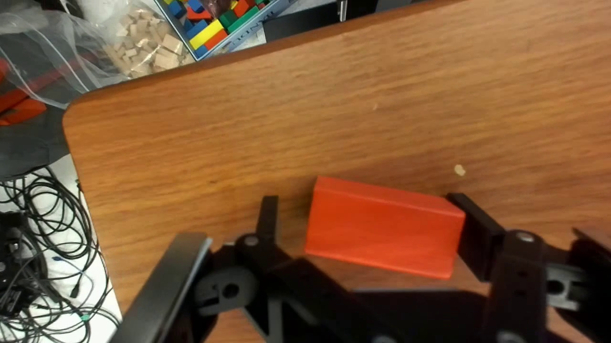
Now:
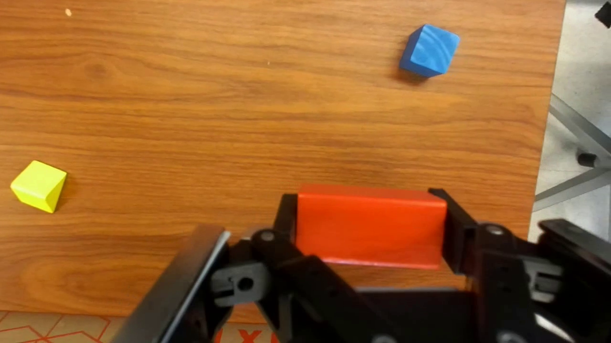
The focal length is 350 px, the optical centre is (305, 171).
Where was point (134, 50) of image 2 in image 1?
[564, 210]
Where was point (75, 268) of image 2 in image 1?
out of view
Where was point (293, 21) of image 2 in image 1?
out of view
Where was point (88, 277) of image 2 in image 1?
out of view
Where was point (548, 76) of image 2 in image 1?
out of view
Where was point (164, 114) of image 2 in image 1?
out of view
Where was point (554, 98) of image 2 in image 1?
out of view
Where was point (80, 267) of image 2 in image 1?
out of view
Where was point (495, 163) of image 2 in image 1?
out of view
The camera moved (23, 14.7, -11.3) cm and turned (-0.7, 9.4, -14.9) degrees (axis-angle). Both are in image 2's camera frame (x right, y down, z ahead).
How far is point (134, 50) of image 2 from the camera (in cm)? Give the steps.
In image 1: (564, 210)
Lens distortion: small
Without the rotation = (564, 210) rotated by (0.7, -9.4, 14.9) degrees = (468, 254)
Shift in x = 468 − 134 = 334 px
Pixels from centre = 468 − 305 = 163 px
Depth = (focal length × move right − pixels from centre × move ahead) ÷ shift = (350 × 23 − 163 × (-11.3)) ÷ 334 = (8050 − (-1841.9)) ÷ 334 = 9891.9 ÷ 334 = 29.6 cm
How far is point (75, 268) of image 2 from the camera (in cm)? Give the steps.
In image 1: out of view, so can't triangulate
Estimated depth ≈ 32.6 cm
